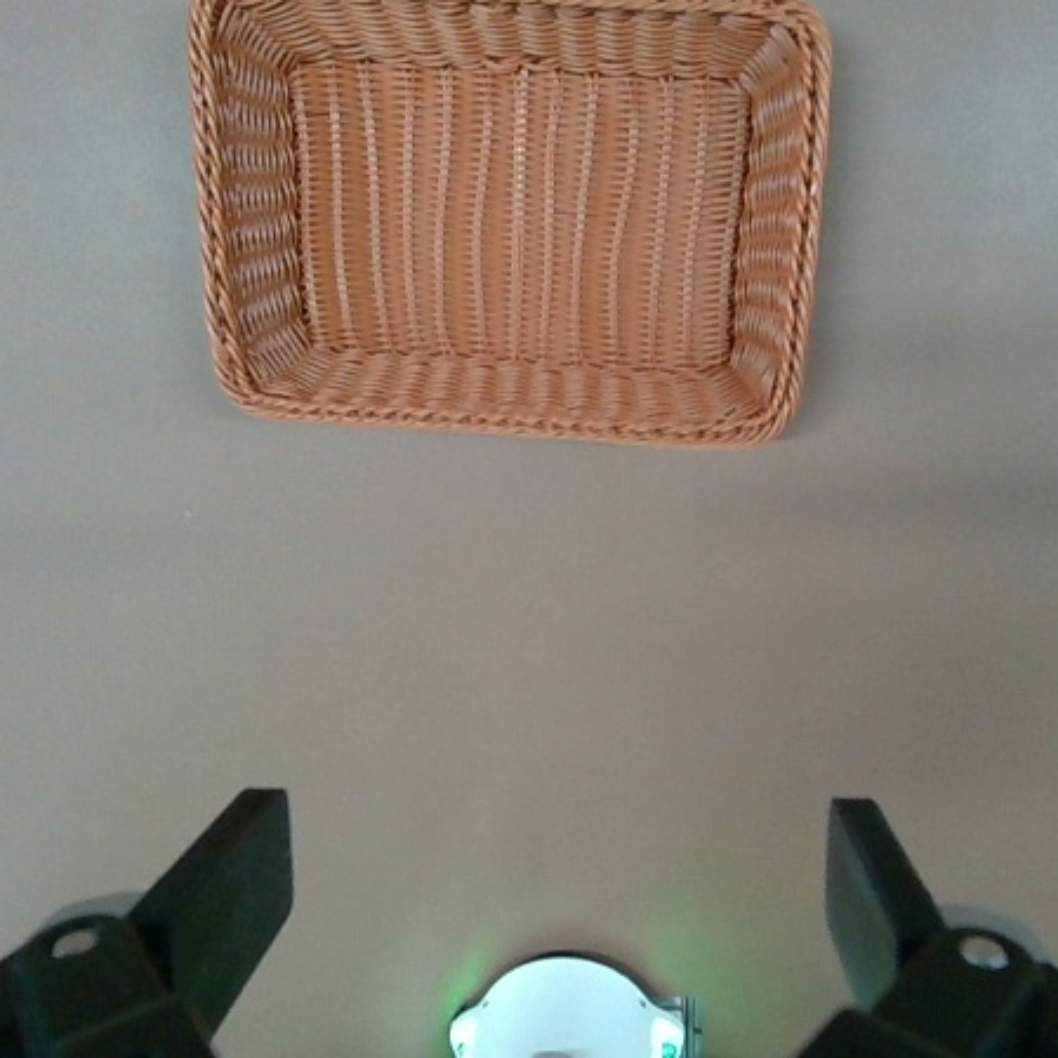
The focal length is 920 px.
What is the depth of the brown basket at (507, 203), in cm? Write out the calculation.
Actual size ≈ 34.3 cm
Opposite edges: (199, 184), (816, 222)
Size in pixels = sqrt((816 - 199)^2 + (222 - 184)^2) = 618 px
Depth = focal length * actual size / size in pixels = 920 * 34.3 / 618 = 51.1 cm
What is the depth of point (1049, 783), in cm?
66.4
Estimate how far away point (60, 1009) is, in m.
0.091
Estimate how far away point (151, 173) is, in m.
0.560
